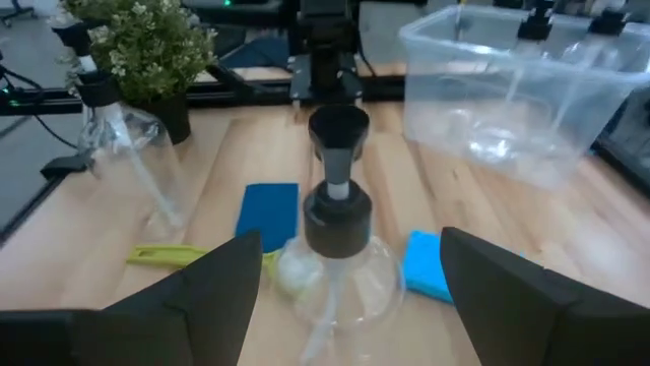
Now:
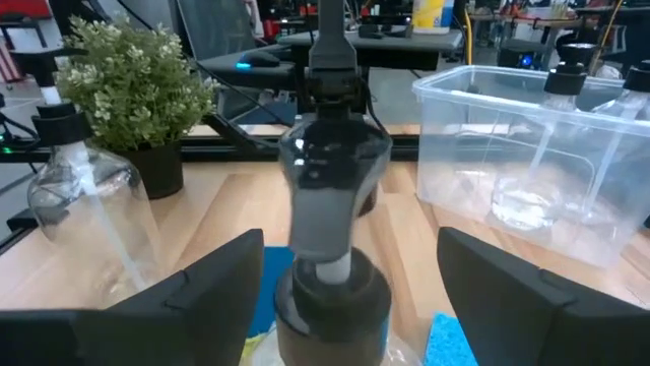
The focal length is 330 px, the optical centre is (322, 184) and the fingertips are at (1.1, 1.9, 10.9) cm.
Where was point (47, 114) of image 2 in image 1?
[86, 80]
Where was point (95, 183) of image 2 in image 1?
[131, 137]
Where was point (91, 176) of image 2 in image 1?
[127, 132]
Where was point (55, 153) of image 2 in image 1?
[95, 114]
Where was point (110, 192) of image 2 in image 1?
[143, 144]
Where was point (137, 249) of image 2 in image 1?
[168, 189]
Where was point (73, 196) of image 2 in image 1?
[114, 149]
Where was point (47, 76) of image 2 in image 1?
[84, 47]
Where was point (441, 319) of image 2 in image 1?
[416, 234]
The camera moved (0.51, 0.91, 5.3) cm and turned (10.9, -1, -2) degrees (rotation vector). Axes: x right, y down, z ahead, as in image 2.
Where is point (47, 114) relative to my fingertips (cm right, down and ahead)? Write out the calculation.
In image 1: (86, 80)
Lens distortion: small
Corrected for the turn = (86, 80) rotated by (-10.9, 1, 2) degrees = (107, 139)
Shift in x = 107 - 47 = 60 px
Pixels from centre = 107 - 322 = -215 px
Depth = (focal length * move right - pixels from centre * move ahead) / shift = (330 * 0.51 - (-215) * 5.3) / 60 = (168.3 - (-1139.5)) / 60 = 1307.8 / 60 = 21.8 cm
Right of the camera: about -18.4 cm
Down from the camera: about -4.7 cm
Offset = (right, down, depth) - fingertips = (-18.4, -4.7, 21.8) - (1.1, 1.9, 10.9) = (-19.5, -6.6, 10.9) cm
Would the fingertips close on that exact spot? no
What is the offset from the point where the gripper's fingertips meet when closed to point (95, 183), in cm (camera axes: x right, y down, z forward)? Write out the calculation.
In image 1: (131, 137)
Lens distortion: small
Corrected for the turn = (131, 137) rotated by (-10.9, 1, 2) degrees = (141, 194)
Shift in x = 141 - 95 = 46 px
Pixels from centre = 141 - 322 = -181 px
Depth = (focal length * move right - pixels from centre * move ahead) / shift = (330 * 0.51 - (-181) * 5.3) / 46 = (168.3 - (-959.3)) / 46 = 1127.6 / 46 = 24.5 cm
Right of the camera: about -17.0 cm
Down from the camera: about -0.1 cm
Offset = (right, down, depth) - fingertips = (-17.0, -0.1, 24.5) - (1.1, 1.9, 10.9) = (-18.1, -2.0, 13.6) cm
Would the fingertips close on that exact spot? no
